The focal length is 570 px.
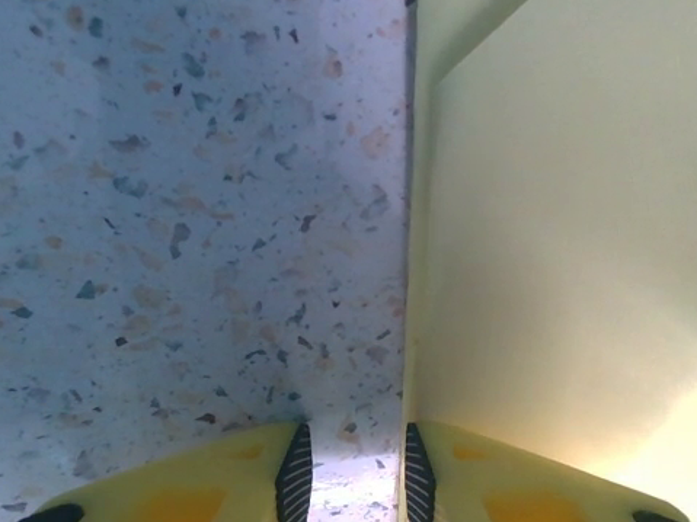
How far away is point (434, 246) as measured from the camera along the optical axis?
0.085m

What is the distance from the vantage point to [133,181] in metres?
0.071

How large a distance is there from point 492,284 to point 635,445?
0.174 ft

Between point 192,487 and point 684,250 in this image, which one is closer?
point 192,487

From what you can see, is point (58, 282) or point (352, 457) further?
point (352, 457)

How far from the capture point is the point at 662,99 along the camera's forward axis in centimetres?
8.4

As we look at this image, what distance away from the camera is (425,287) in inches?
3.43

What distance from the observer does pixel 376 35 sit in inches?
2.80

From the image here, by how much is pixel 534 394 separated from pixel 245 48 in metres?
0.075

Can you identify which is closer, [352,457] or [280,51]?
[280,51]

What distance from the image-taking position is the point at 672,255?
96 millimetres

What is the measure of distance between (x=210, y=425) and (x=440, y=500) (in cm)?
3.9

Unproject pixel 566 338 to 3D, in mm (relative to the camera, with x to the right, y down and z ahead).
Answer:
(37, 13, 97)

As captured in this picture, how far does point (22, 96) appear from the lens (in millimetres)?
65

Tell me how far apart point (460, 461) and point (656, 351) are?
0.171 ft

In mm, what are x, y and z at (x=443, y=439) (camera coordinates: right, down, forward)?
(13, 25, 81)

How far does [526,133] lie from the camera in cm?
8.1

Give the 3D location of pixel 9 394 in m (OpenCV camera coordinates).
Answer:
(-0.047, 0.018, 0.078)

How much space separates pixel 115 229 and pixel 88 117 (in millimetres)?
14

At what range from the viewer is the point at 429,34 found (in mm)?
73
